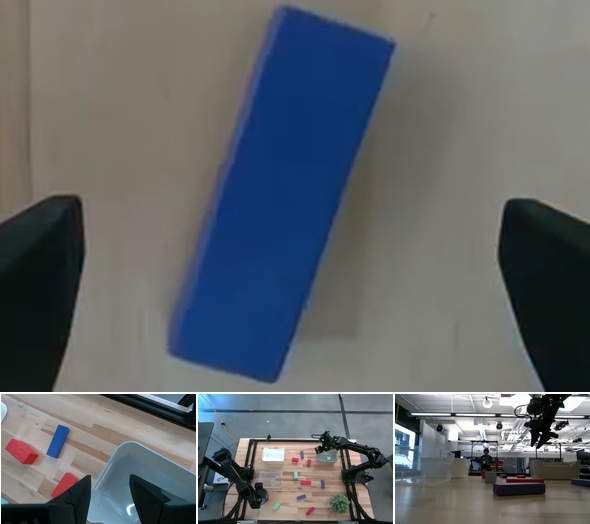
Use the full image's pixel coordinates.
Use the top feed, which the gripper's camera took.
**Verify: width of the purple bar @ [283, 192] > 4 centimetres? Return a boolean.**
false

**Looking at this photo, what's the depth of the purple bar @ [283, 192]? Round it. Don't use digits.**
fifteen centimetres

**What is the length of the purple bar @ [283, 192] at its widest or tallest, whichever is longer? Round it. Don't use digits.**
eight centimetres

